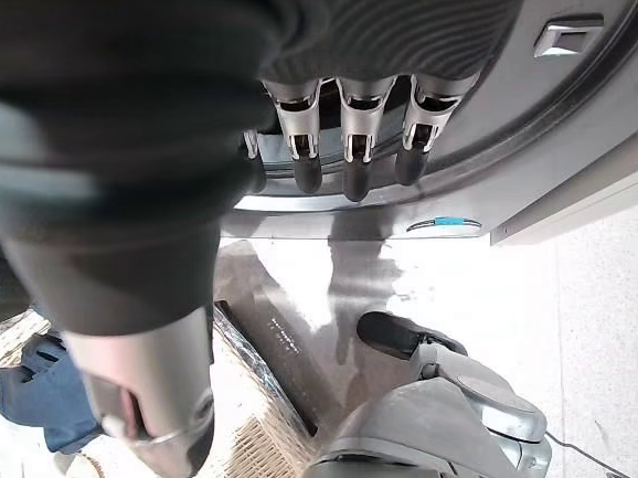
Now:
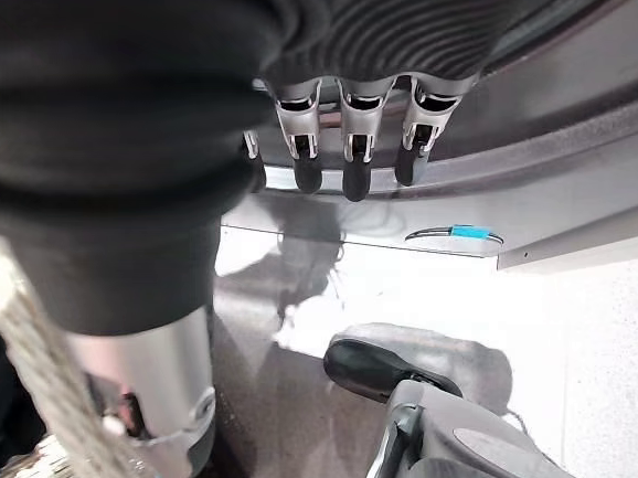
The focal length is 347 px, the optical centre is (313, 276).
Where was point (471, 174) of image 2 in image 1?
[422, 195]
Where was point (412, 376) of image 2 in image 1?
[425, 338]
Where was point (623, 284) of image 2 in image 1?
[605, 244]
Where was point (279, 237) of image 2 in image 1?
[312, 241]
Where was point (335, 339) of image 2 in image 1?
[364, 313]
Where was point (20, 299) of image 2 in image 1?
hidden
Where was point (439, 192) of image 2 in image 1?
[408, 205]
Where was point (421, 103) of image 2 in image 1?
on the gripper
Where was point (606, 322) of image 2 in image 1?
[592, 278]
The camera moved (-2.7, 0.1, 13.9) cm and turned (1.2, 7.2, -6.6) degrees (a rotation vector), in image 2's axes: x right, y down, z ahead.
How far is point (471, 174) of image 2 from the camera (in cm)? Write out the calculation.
Same point in image 1: (422, 195)
Lens distortion: small
Without the rotation = (422, 195) rotated by (-1.2, -7.2, 6.6) degrees = (383, 215)
Shift in x = 383 - 471 = -88 px
Pixels from centre = 383 - 313 = 70 px
Depth = (focal length * move right - pixels from centre * move ahead) / shift = (347 * (-2.7) - 70 * 13.9) / (-88) = (-936.9 - 973) / (-88) = -1909.9 / (-88) = 21.7 cm
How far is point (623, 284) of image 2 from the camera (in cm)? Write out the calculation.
Same point in image 1: (605, 244)
Lens distortion: small
Without the rotation = (605, 244) rotated by (-1.2, -7.2, 6.6) degrees = (538, 282)
Shift in x = 538 - 623 = -85 px
Pixels from centre = 538 - 313 = 225 px
Depth = (focal length * move right - pixels from centre * move ahead) / shift = (347 * (-2.7) - 225 * 13.9) / (-85) = (-936.9 - 3127.5) / (-85) = -4064.4 / (-85) = 47.8 cm
